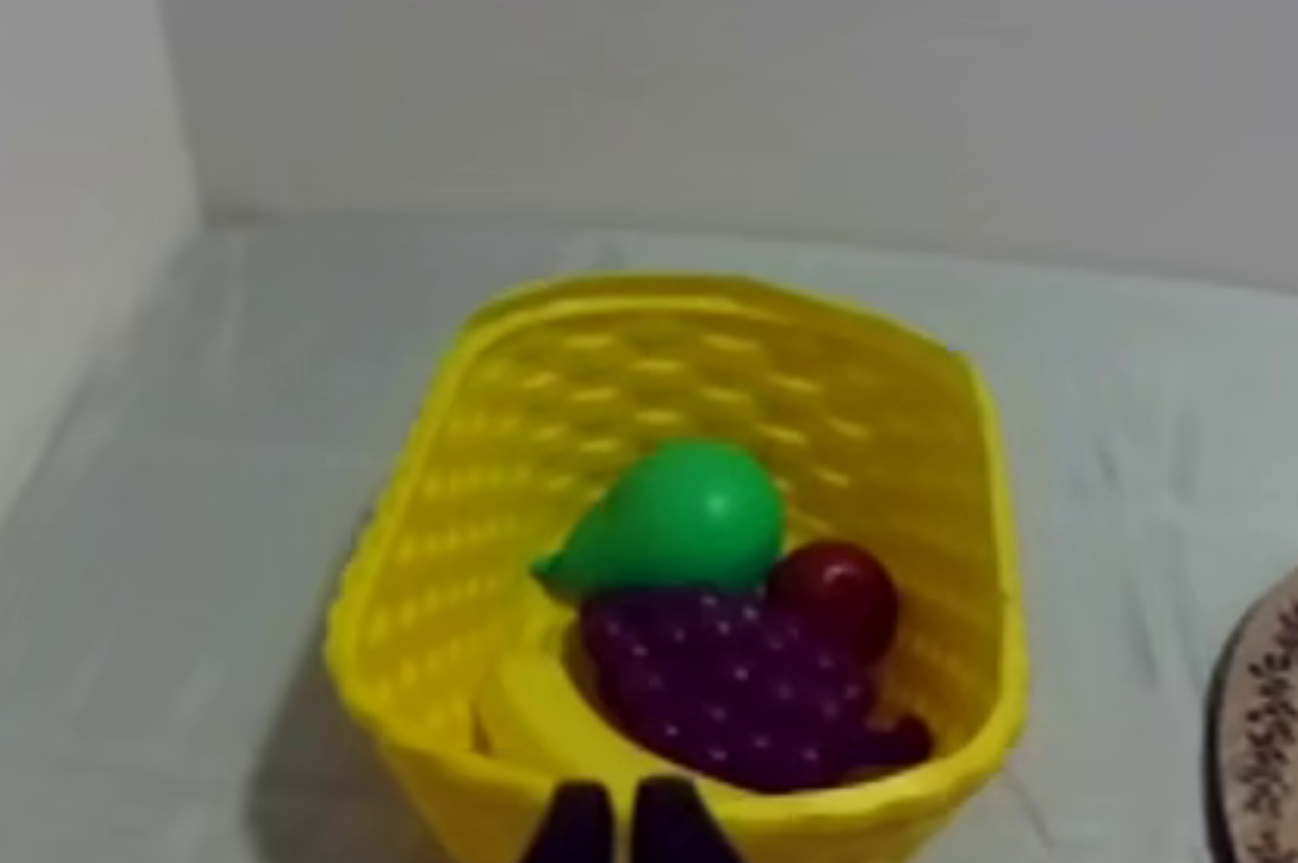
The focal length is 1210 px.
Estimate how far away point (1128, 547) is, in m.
0.47
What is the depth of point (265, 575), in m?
0.47
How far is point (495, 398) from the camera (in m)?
0.42
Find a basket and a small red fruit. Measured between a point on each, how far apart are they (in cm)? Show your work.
Basket: pixel (603, 364), depth ≈ 43.9 cm
Small red fruit: pixel (827, 585), depth ≈ 40.4 cm
Gap across the image ≈ 11.0 cm
Depth gap = 43.9 - 40.4 = 3.5 cm
Distance = sqrt(gap across the image^2 + depth gap^2) = sqrt(11.0^2 + 3.5^2) = 11.5 cm
